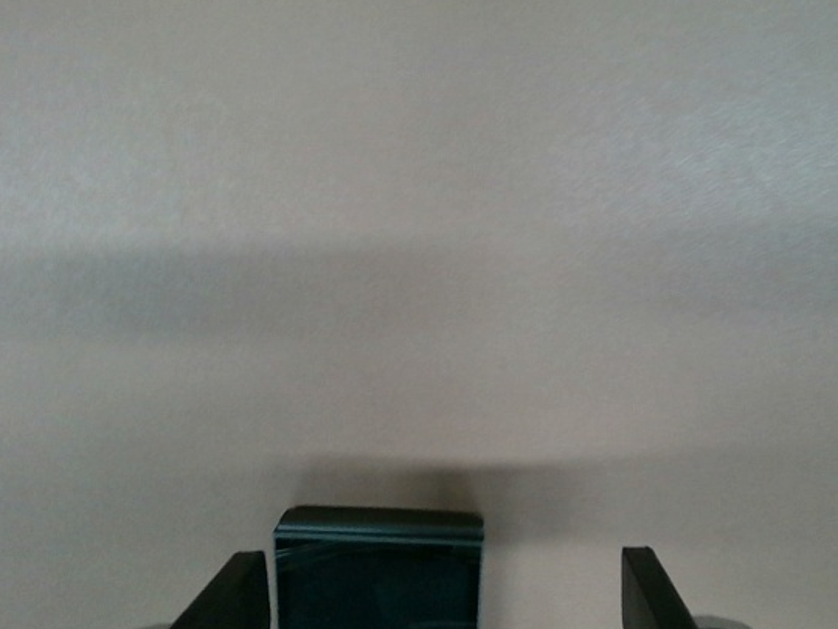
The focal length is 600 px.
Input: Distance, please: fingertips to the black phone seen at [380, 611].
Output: 6 centimetres
